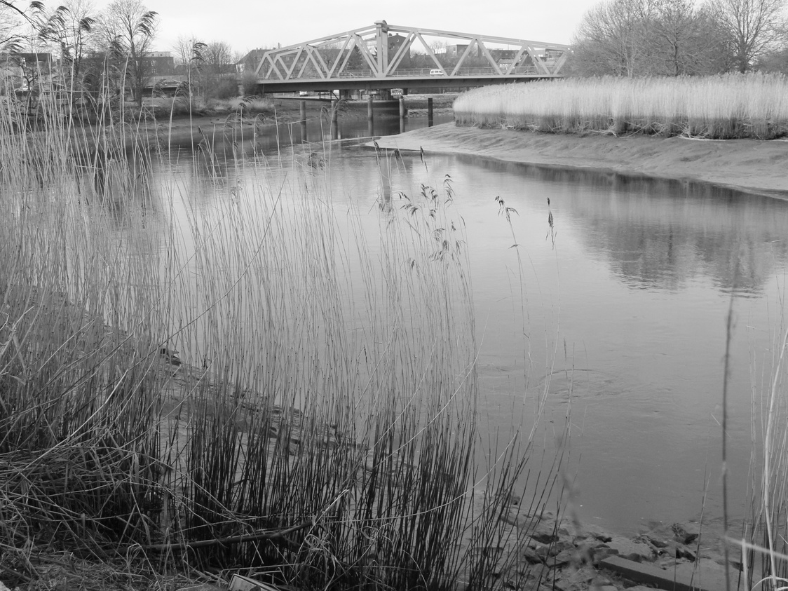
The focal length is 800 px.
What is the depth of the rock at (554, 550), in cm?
324.6
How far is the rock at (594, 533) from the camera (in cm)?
338.3
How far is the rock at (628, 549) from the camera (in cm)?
323.4
